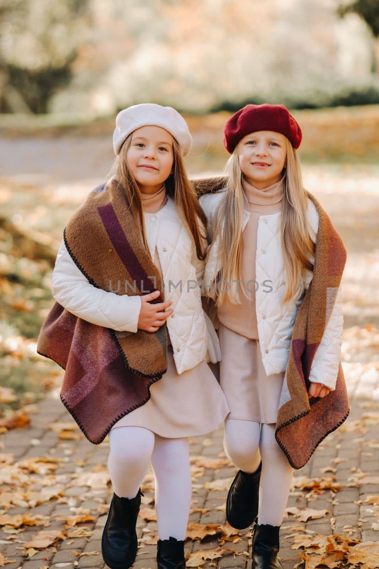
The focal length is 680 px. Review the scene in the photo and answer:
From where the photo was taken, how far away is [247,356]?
2912 mm

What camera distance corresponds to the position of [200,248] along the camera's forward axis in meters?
2.91

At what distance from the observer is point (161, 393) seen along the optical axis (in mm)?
2762

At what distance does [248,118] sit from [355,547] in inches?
74.5

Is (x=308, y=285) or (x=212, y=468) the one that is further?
(x=212, y=468)

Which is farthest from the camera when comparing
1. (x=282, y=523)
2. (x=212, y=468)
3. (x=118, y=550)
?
(x=212, y=468)

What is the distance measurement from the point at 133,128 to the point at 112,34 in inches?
1134

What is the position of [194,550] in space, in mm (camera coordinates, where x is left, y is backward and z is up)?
(-24, -3119, -1221)

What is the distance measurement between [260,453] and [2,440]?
7.31 ft

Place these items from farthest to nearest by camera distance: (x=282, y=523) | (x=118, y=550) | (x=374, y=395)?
(x=374, y=395)
(x=282, y=523)
(x=118, y=550)

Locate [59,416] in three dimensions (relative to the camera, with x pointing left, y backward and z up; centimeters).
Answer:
(95, -497, -97)

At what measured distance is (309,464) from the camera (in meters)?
3.97

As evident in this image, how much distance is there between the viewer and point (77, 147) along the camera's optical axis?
773 inches

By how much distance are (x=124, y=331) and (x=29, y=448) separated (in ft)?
6.83

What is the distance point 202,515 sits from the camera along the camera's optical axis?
3.46m

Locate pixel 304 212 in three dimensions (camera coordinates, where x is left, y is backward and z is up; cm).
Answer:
(-48, -284, 30)

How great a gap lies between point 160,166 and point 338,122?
17.5 m

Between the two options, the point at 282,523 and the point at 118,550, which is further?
the point at 282,523

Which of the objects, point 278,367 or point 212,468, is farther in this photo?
point 212,468

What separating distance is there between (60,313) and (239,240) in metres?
0.84

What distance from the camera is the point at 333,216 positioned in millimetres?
12219

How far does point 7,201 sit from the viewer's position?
11.7 metres

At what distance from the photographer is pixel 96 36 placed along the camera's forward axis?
2841cm
